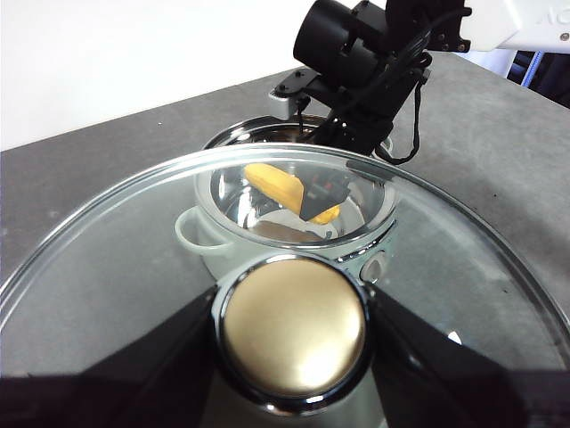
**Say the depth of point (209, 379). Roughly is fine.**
Around 112mm

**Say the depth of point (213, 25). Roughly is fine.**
Around 769mm

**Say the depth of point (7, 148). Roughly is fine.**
Around 690mm

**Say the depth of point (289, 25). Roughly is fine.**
Around 868mm

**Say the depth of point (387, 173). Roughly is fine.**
Around 200mm

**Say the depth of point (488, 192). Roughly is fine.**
Around 654mm

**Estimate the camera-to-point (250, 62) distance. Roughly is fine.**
Around 868mm

